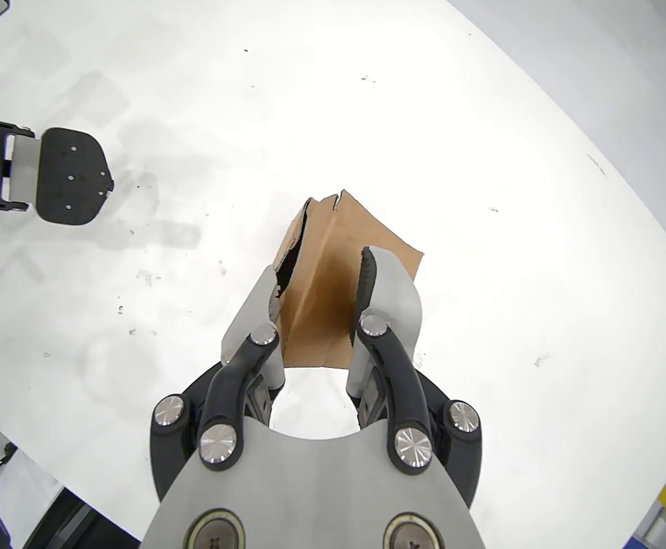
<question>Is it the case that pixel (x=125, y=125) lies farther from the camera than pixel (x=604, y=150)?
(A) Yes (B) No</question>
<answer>B</answer>
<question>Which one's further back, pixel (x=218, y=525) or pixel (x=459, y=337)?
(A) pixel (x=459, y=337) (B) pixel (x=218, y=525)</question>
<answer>A</answer>
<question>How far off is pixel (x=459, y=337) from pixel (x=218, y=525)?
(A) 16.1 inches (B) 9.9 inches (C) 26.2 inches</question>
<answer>B</answer>
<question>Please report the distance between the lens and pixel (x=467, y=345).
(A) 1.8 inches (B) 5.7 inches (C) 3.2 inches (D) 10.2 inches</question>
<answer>D</answer>
